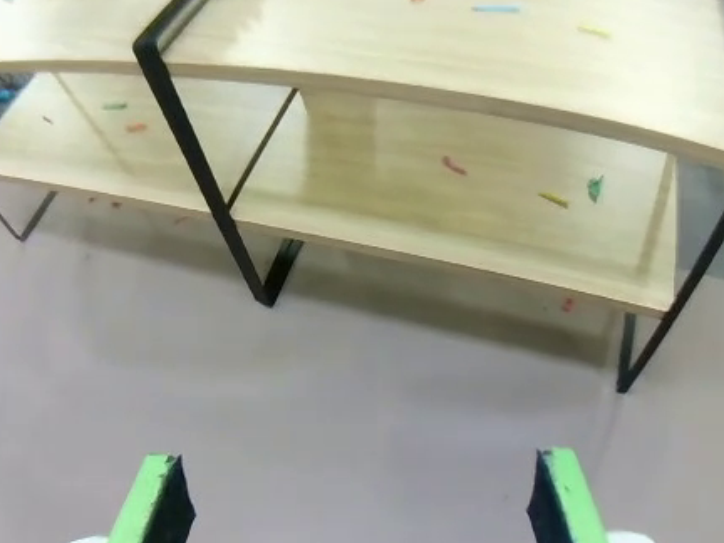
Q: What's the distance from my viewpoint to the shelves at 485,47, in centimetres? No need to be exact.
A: Around 37 centimetres.
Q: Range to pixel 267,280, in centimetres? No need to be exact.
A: The depth is 70 centimetres.
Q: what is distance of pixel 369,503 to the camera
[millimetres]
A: Close to 552 millimetres.
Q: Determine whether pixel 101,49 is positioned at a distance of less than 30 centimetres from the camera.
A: no
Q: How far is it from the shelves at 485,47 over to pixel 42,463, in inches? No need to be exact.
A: Roughly 24 inches.
